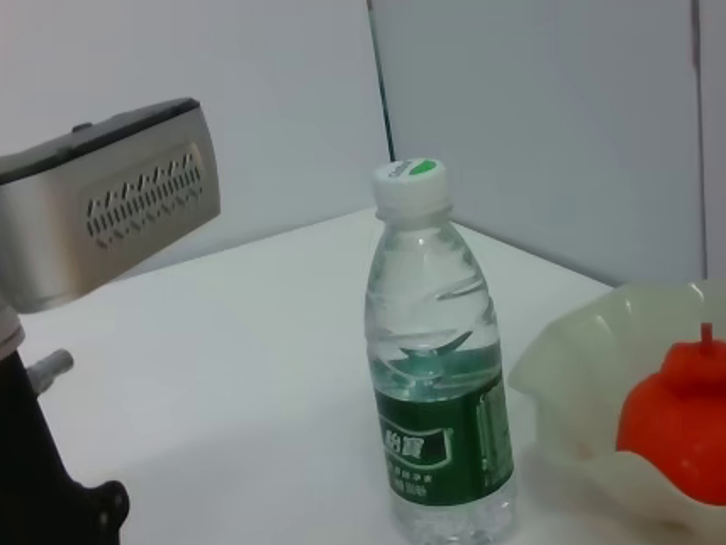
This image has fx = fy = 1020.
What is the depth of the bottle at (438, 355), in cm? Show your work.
Actual span ≈ 5.9 cm
Edges: (369, 363), (501, 349)
Span in the image = sqrt((501 - 369)^2 + (363 - 349)^2) = 133 px
Depth = focal length * actual span / span in the image = 1020 * 5.9 / 133 = 45.2 cm
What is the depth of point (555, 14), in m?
0.712
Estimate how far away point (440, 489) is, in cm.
45.9
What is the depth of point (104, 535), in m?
0.385
